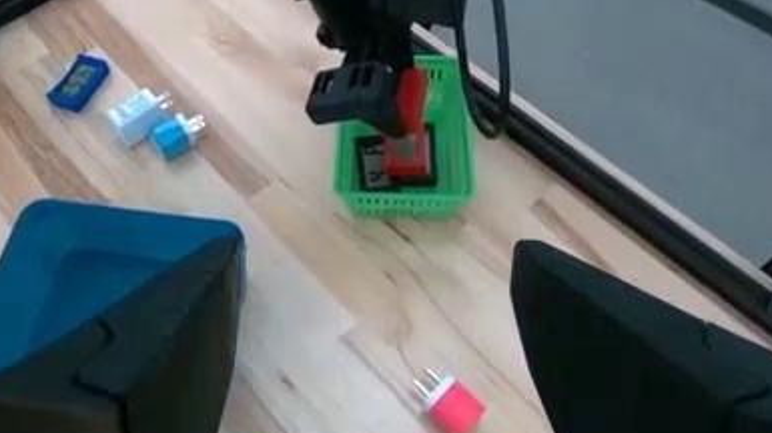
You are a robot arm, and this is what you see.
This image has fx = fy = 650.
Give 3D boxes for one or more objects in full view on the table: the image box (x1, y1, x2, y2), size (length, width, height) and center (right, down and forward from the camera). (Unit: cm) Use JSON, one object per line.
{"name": "white power adapter", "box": [106, 88, 172, 148], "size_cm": [6.0, 2.9, 3.6], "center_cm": [-23.0, -9.3, 60.0]}

